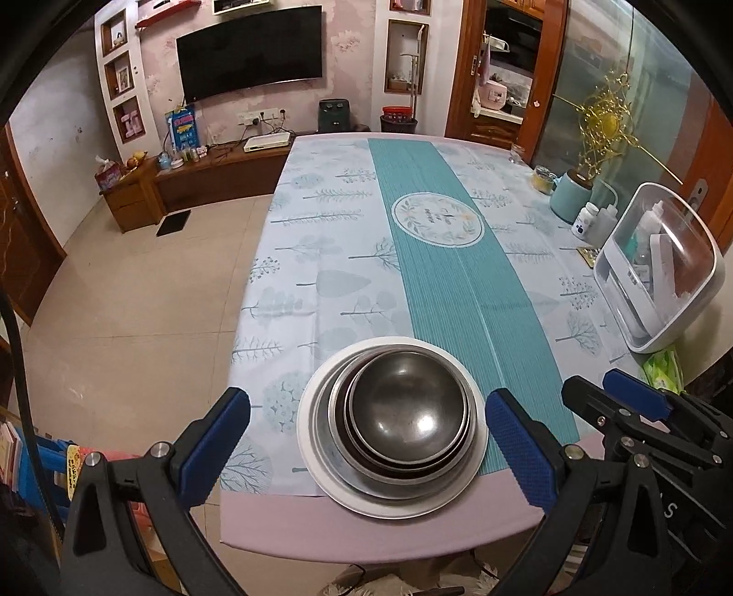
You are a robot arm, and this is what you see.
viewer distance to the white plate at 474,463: 27.4 centimeters.
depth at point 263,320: 40.3 centimeters.
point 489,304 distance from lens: 43.7 centimeters.
